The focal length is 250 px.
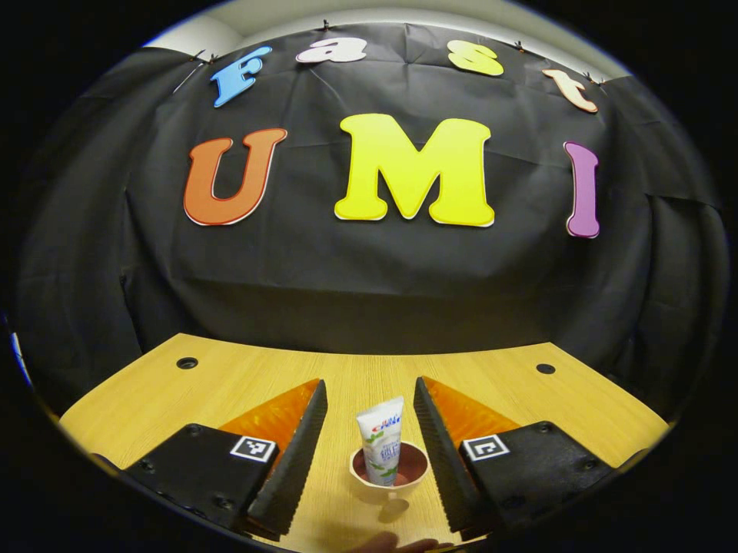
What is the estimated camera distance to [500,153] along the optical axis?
1.544 feet

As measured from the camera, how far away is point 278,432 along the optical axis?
0.072 meters

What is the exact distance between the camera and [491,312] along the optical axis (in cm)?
50.8

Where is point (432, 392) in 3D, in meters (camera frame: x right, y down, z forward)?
(0.033, 0.069, 0.112)

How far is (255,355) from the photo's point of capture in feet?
1.517

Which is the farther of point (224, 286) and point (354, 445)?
point (224, 286)

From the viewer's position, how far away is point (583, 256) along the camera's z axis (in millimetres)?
481

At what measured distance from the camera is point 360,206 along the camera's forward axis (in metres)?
0.496

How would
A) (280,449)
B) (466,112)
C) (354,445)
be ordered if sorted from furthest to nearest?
(466,112)
(354,445)
(280,449)

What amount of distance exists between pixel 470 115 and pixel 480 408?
26.88 inches

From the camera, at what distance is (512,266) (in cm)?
48.8

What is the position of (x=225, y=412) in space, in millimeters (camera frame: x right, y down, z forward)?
(-224, 236, 276)

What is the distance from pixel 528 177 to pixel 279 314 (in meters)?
0.698

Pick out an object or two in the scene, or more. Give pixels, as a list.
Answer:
- white toothpaste tube [381, 450]

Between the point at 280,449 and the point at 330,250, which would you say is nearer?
the point at 280,449

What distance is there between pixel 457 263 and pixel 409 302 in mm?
137

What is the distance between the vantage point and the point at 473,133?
0.464 m

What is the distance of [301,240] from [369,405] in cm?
38.1
